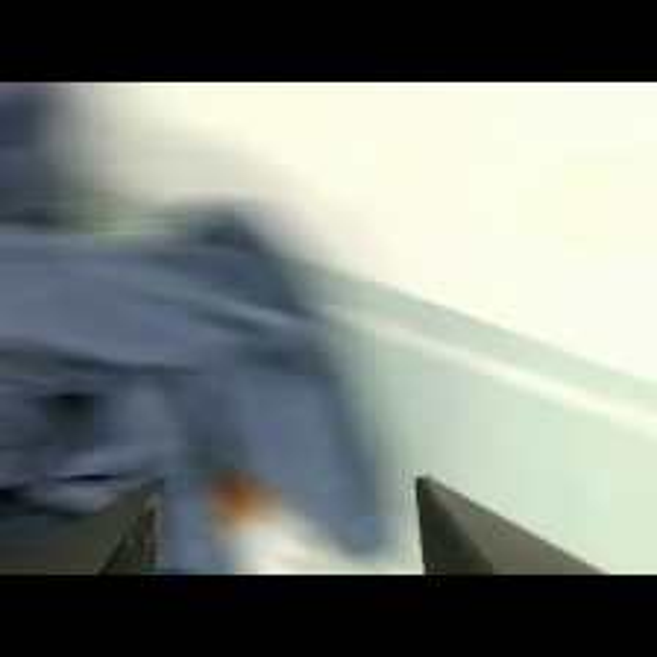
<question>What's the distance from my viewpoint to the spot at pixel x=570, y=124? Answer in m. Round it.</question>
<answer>0.29 metres from the camera.</answer>
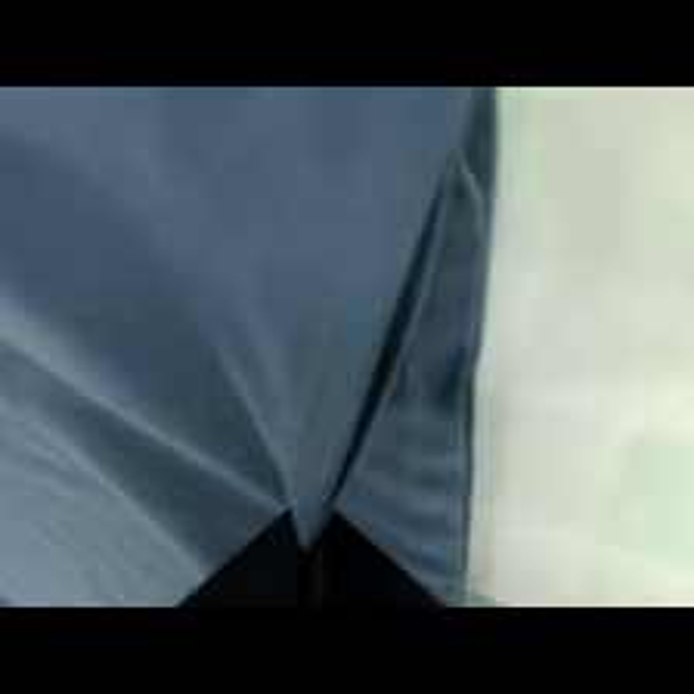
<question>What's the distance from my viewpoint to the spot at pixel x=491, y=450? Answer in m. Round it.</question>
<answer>0.22 metres from the camera.</answer>
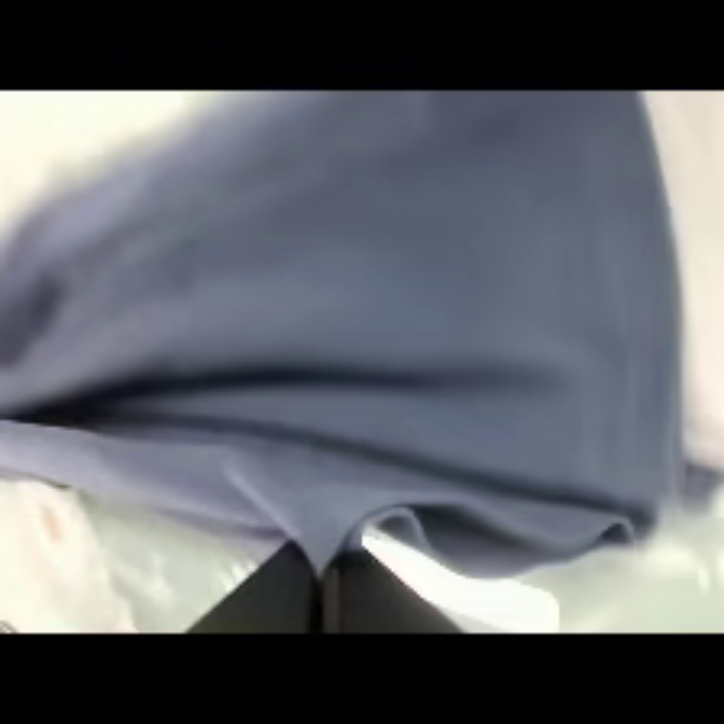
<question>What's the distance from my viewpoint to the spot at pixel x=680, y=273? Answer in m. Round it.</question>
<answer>0.20 metres from the camera.</answer>
